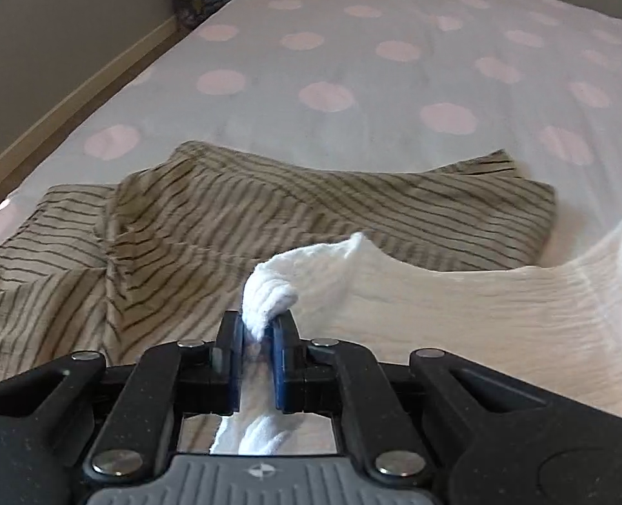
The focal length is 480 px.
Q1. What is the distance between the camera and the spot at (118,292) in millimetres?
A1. 310 mm.

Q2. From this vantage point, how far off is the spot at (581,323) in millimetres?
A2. 338 mm.

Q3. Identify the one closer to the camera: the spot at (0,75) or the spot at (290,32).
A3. The spot at (290,32).

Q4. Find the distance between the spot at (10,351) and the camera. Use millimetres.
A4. 281 mm.

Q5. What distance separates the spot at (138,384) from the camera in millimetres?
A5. 79 mm.

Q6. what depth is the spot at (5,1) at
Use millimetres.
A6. 947 mm.

